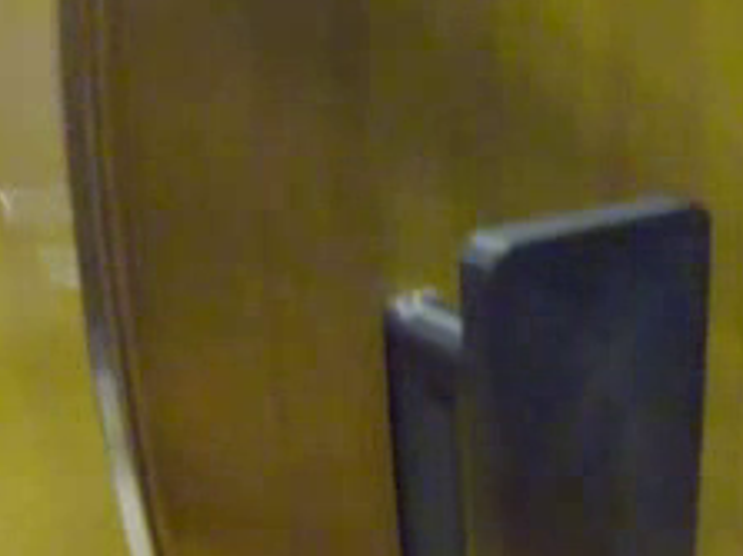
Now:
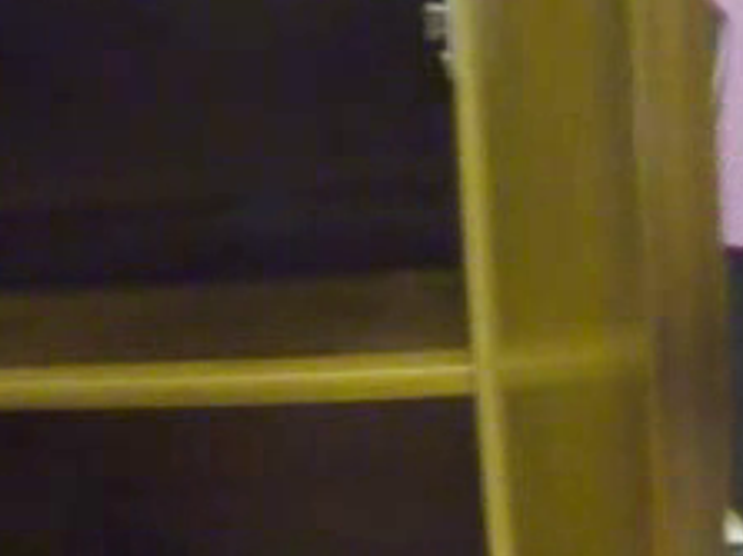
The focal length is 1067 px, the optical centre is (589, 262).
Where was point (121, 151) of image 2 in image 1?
out of view
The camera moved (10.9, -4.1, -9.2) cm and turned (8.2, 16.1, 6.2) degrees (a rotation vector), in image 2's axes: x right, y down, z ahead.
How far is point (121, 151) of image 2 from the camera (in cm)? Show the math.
Match in image 1: out of view, so can't triangulate
Estimated depth: about 70.3 cm
